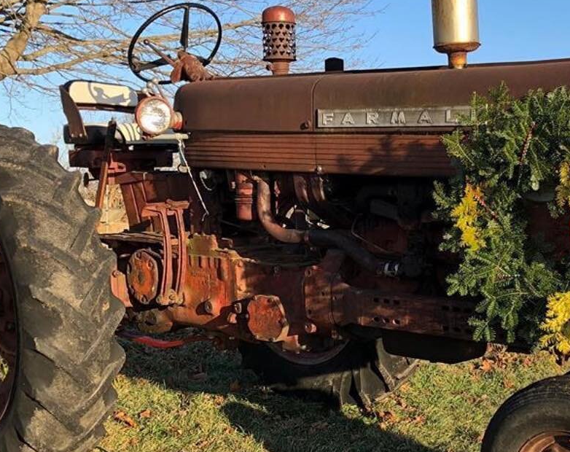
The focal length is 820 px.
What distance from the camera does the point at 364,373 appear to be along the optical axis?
4658 millimetres

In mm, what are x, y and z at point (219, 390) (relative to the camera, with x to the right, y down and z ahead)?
(-416, 1046, 5248)

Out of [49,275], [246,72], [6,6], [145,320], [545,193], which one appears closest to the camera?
[545,193]

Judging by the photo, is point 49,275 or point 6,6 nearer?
point 49,275

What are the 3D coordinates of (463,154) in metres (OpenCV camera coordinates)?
(0.62, -0.25, 2.83)

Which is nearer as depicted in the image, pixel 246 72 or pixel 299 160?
pixel 299 160

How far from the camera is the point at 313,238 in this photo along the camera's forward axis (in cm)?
379

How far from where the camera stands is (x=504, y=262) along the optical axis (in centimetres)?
280

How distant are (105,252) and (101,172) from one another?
114cm

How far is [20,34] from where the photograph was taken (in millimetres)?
9888

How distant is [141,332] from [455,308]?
2.45 m

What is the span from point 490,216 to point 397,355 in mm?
1221

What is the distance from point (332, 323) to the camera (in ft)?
11.8

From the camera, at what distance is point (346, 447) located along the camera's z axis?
13.6 ft

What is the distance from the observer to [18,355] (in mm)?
3435

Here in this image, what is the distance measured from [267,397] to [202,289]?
123 cm

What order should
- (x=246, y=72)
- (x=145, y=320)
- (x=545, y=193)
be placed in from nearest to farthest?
1. (x=545, y=193)
2. (x=145, y=320)
3. (x=246, y=72)

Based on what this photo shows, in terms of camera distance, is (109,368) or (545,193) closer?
(545,193)

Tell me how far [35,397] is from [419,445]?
1929mm

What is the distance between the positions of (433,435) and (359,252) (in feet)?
4.25

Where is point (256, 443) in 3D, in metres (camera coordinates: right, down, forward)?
(-0.14, 1.12, 4.24)

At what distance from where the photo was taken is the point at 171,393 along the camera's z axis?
16.8 feet

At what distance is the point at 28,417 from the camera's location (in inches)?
131
